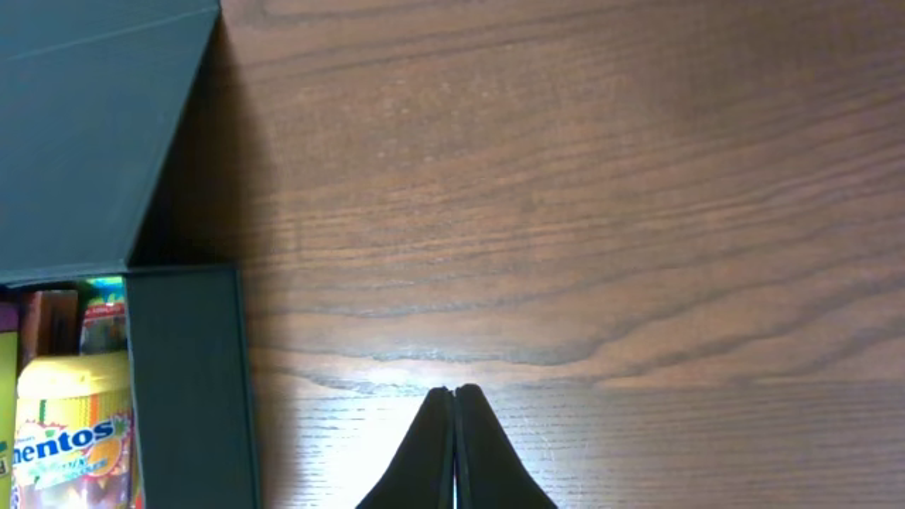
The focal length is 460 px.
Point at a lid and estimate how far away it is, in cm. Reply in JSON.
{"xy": [74, 375], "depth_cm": 24.5}
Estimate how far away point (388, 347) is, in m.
0.272
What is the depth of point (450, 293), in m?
0.262
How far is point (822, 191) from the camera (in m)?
0.217
